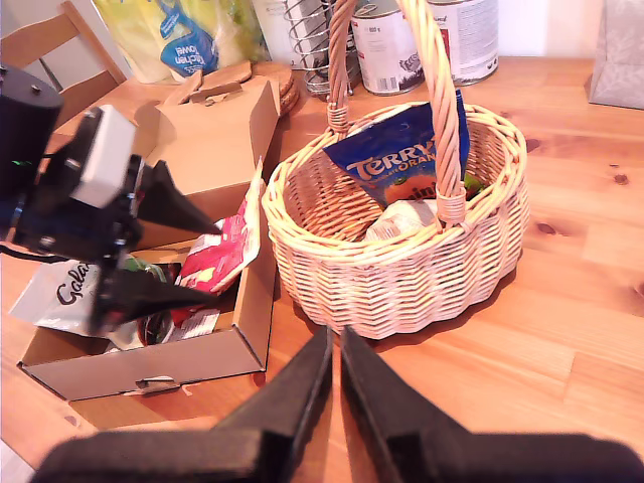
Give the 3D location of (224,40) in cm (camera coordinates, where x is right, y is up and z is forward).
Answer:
(-17.5, 34.2, 77.0)

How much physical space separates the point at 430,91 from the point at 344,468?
259 millimetres

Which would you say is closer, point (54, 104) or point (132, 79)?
point (54, 104)

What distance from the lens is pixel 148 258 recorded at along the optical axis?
1.815ft

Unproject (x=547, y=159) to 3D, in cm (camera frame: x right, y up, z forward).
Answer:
(23.9, 9.3, 50.0)

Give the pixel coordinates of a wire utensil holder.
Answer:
(307, 30)

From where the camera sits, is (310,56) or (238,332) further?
(310,56)

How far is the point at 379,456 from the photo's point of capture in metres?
0.077

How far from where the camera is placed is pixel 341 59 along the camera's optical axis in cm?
36.7

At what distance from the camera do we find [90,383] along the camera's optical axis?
0.405 metres

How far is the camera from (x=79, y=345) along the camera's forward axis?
444 millimetres

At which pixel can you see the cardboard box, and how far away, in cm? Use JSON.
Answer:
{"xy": [152, 367], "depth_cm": 39.0}

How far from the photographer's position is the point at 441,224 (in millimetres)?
303

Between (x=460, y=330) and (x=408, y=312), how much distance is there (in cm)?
6.5

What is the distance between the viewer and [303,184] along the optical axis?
41.7 centimetres

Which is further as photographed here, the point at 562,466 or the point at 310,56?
the point at 310,56

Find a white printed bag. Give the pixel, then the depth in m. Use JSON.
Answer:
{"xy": [60, 292], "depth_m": 0.423}

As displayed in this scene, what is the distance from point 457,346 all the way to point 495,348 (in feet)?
0.095

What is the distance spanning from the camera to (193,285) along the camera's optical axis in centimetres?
43.8

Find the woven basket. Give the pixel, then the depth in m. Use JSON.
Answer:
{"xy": [403, 283], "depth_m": 0.322}

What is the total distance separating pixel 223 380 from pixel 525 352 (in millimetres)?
252

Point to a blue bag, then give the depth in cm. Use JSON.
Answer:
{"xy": [403, 162], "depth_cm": 37.8}
